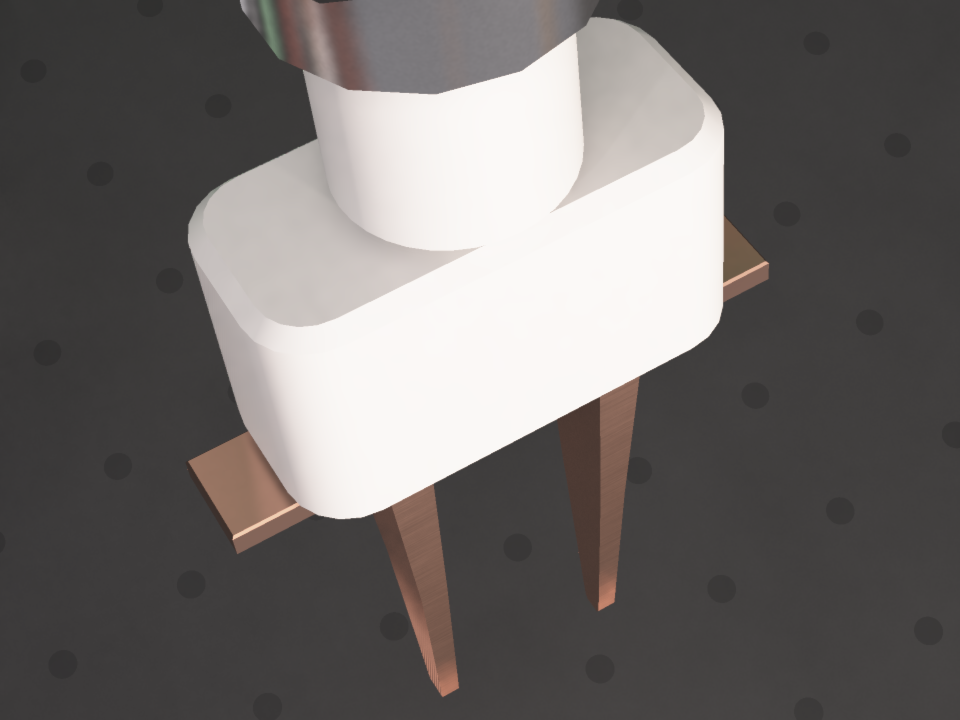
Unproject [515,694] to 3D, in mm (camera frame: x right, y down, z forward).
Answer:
(11, 108, 670)

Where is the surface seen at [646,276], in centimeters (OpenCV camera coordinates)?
(3.1, -1.6, 38.8)

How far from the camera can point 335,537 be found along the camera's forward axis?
688 millimetres

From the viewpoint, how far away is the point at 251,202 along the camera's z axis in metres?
0.37

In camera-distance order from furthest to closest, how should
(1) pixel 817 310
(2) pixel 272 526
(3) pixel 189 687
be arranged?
(1) pixel 817 310
(3) pixel 189 687
(2) pixel 272 526

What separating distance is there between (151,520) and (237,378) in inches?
12.19

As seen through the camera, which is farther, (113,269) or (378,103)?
(113,269)

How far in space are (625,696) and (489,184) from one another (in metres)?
0.35

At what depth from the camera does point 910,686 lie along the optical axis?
0.67 m

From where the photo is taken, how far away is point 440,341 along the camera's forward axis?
369mm

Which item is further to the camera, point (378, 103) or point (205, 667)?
point (205, 667)

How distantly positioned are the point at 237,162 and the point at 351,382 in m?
0.38

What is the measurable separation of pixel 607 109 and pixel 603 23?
0.02 metres

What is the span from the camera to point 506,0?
1.010 feet

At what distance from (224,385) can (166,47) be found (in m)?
0.13

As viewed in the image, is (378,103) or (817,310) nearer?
(378,103)

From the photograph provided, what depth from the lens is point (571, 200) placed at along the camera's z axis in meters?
0.37

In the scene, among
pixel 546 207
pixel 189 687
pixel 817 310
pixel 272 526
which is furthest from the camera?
pixel 817 310

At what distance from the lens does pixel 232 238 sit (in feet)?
1.21

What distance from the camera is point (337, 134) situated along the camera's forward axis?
0.35 m

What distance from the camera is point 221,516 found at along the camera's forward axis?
0.40 meters

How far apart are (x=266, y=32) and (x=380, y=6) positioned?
0.091 feet

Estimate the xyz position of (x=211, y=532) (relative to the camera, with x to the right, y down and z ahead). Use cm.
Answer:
(-8.9, 5.7, 68.8)
